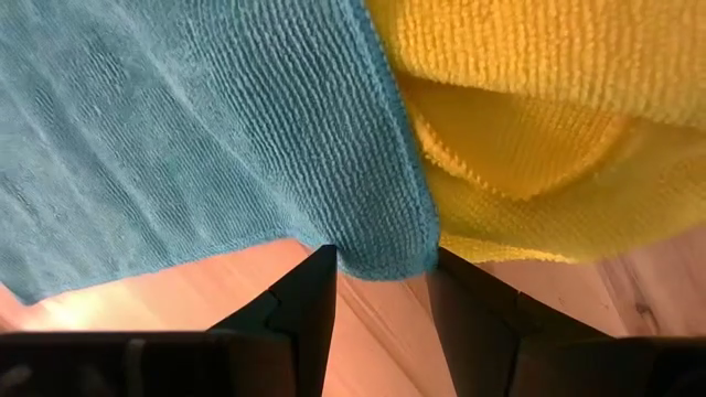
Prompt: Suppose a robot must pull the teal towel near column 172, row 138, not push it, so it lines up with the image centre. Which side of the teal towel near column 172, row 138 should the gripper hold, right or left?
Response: Right

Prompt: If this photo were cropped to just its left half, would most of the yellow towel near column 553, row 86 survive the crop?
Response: No

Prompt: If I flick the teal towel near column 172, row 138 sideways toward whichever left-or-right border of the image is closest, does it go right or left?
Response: Left

